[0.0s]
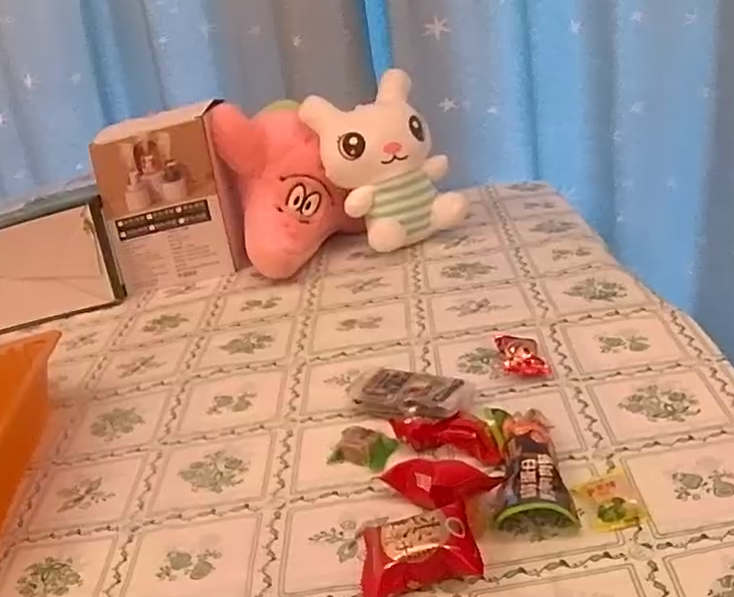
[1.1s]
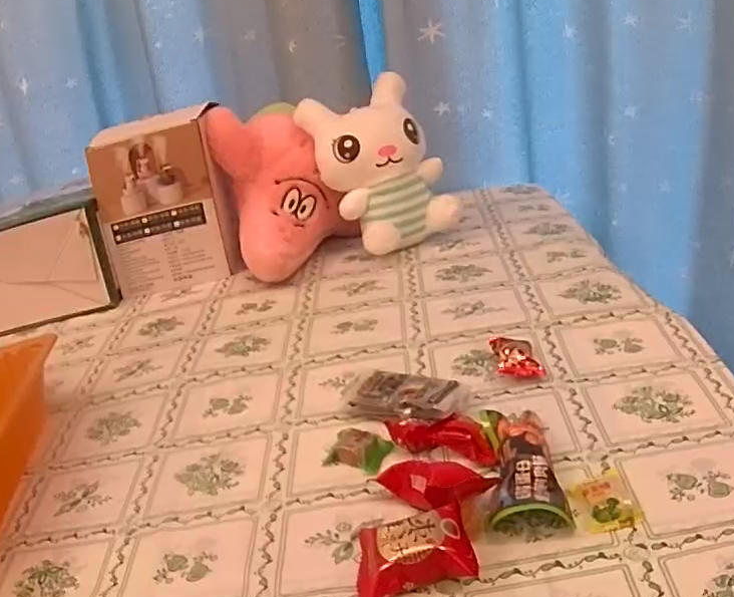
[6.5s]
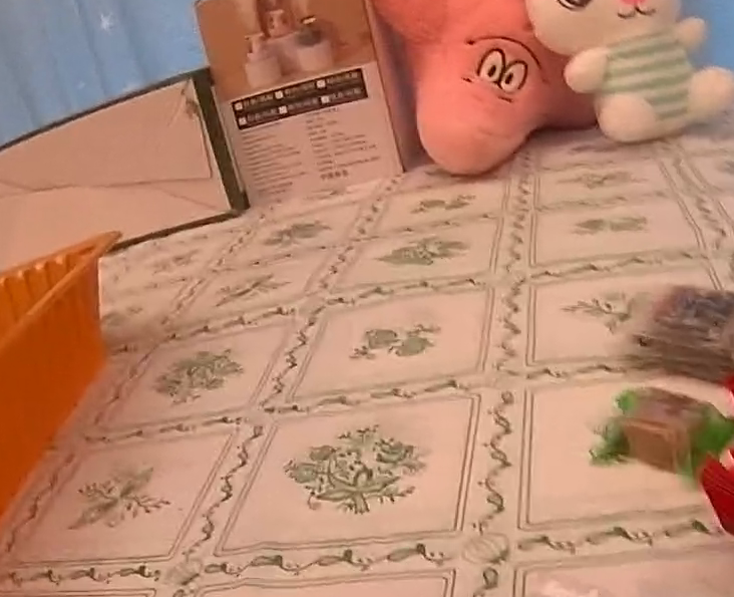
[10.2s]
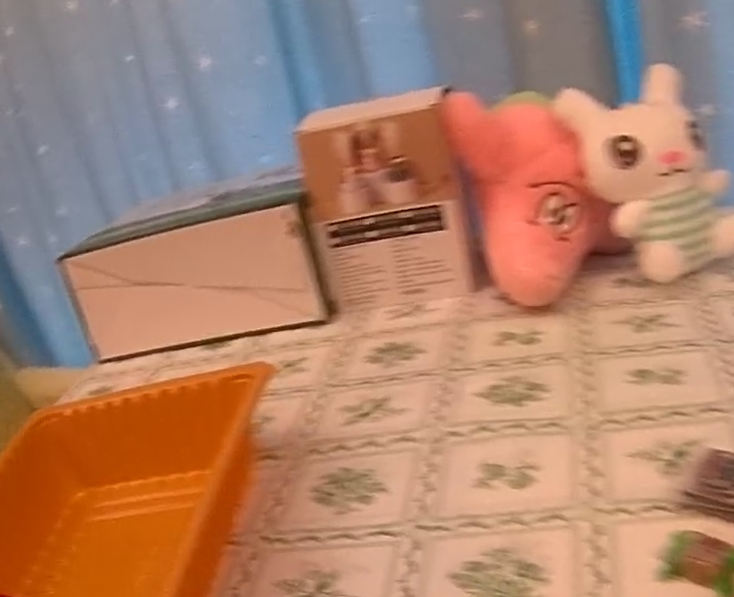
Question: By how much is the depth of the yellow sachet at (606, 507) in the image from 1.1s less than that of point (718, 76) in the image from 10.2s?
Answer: 36.0 centimetres

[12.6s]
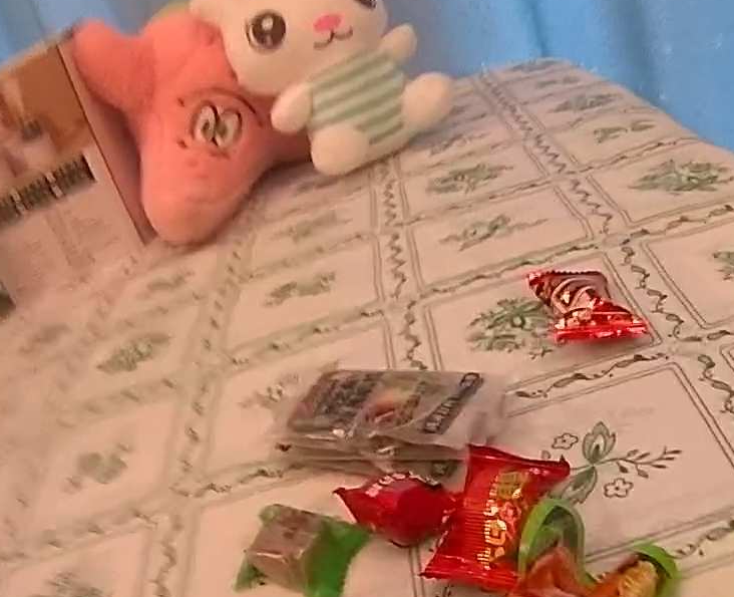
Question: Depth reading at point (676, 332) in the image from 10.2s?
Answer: 53.6 centimetres

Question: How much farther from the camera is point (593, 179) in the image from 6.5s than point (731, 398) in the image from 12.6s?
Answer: 23.1 centimetres

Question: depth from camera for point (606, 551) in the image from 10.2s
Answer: 35.3 centimetres

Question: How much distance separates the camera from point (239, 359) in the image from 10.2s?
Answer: 69.8 centimetres

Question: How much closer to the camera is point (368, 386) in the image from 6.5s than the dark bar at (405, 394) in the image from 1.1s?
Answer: 20.3 centimetres

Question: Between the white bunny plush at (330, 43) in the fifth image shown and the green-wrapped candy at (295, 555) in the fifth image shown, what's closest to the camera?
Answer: the green-wrapped candy

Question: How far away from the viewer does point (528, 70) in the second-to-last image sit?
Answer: 81.5 centimetres

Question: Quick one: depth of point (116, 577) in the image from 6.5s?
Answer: 23.6 centimetres

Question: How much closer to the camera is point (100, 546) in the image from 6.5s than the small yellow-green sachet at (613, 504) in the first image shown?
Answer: 12.2 centimetres

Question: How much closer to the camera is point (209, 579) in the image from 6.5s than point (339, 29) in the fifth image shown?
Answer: 28.2 centimetres

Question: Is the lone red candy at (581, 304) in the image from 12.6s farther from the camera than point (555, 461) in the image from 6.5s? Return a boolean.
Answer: true

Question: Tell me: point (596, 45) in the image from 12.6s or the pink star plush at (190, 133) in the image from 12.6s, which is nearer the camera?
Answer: the pink star plush at (190, 133) in the image from 12.6s

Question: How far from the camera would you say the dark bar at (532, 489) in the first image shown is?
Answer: 39.4 centimetres

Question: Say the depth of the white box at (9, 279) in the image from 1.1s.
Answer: 80.8 centimetres

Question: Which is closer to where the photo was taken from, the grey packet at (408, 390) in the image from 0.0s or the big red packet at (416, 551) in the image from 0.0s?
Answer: the big red packet

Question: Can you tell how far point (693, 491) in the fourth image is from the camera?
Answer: 35.4 centimetres

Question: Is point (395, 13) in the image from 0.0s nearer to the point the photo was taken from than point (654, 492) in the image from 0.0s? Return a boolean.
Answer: false

